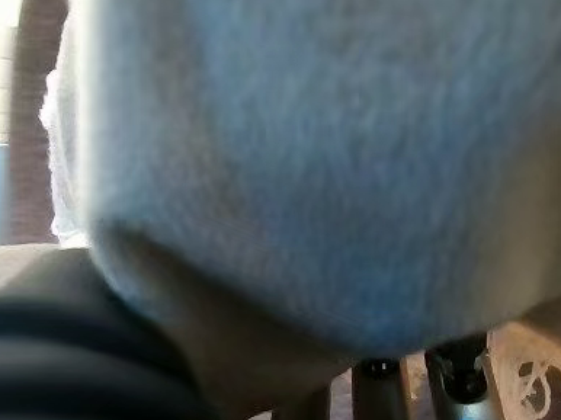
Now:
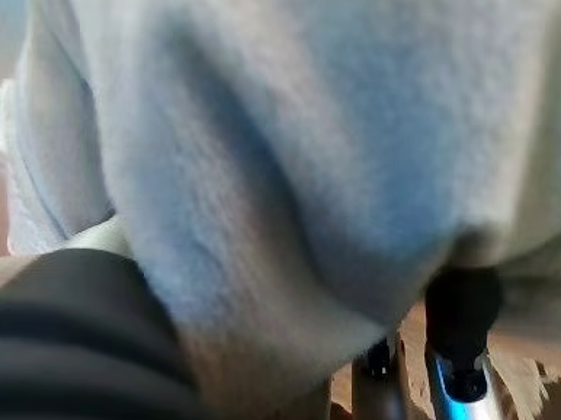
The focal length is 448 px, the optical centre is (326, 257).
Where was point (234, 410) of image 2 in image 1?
on the gripper
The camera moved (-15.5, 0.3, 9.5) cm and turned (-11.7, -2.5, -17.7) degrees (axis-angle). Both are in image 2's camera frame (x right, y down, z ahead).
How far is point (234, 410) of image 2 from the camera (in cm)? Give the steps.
Same point in image 1: it moves with the camera, so can't triangulate
Depth ≈ 7.8 cm
